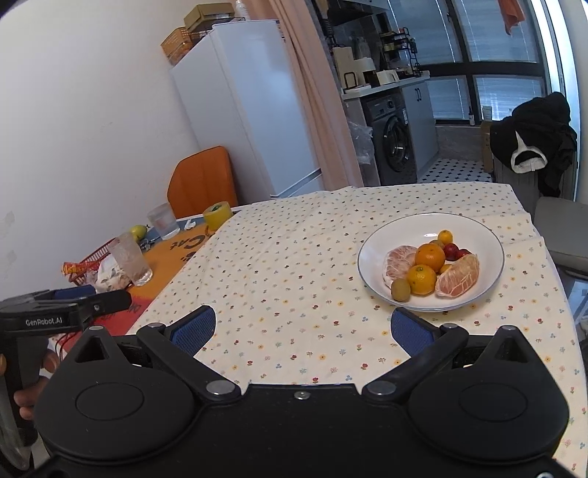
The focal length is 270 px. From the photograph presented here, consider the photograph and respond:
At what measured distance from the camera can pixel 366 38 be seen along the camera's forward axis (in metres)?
2.235

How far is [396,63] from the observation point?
226.8 cm

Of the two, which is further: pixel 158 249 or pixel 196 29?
pixel 196 29

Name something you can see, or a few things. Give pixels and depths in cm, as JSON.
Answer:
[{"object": "white bowl", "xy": [488, 235], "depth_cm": 32.6}, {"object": "kiwi", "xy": [400, 289], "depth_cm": 31.2}]

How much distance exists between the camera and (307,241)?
0.531 meters

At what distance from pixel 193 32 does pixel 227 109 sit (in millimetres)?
488

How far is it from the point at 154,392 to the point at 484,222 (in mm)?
489

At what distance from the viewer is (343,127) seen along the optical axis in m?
1.355

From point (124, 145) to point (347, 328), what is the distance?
141.8 centimetres

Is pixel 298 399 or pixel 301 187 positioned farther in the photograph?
pixel 301 187

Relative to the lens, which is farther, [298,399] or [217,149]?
[217,149]

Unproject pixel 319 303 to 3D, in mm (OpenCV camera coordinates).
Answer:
(24, 85, 379)

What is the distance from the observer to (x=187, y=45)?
1.018 meters

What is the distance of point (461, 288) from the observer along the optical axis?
0.292 metres

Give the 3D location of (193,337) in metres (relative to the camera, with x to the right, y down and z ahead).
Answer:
(-0.046, 0.040, 0.106)

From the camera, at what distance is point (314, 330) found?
1.123 ft

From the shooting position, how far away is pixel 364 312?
1.106ft

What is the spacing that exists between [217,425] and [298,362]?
0.927 feet
